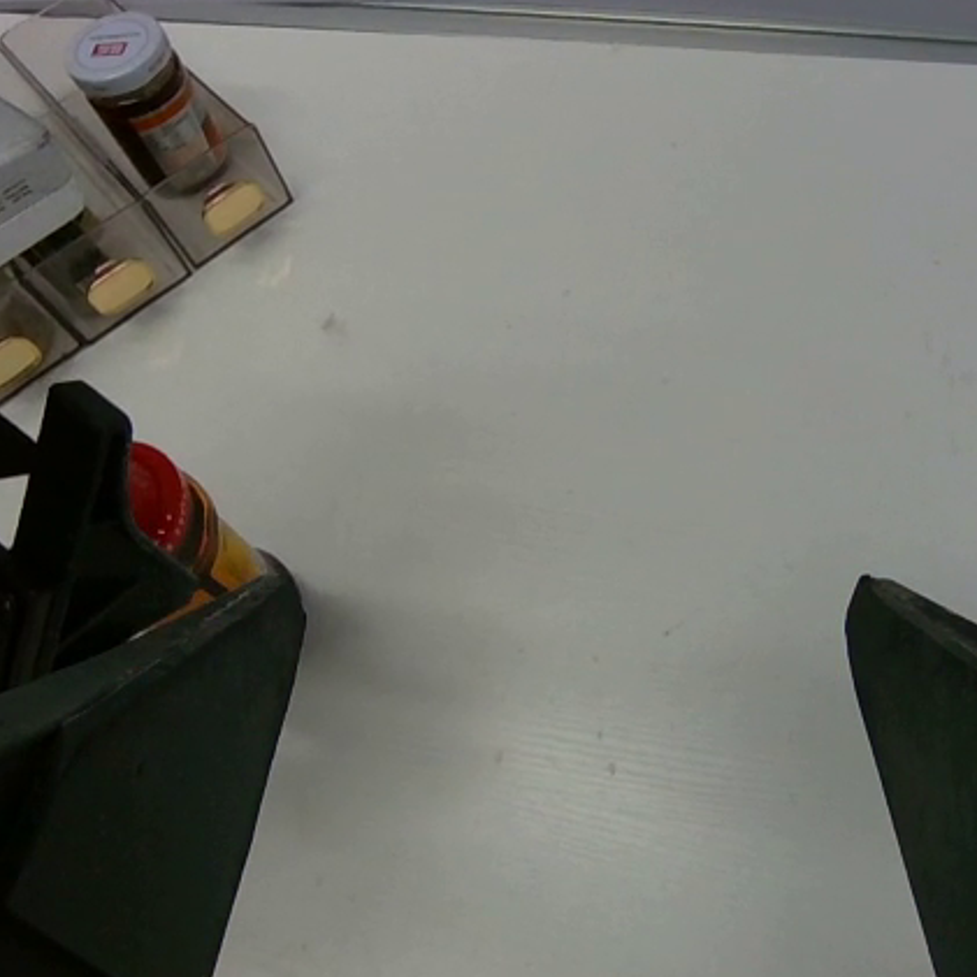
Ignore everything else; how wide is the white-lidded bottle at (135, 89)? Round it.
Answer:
About 6 cm.
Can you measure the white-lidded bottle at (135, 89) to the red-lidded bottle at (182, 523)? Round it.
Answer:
About 33 cm.
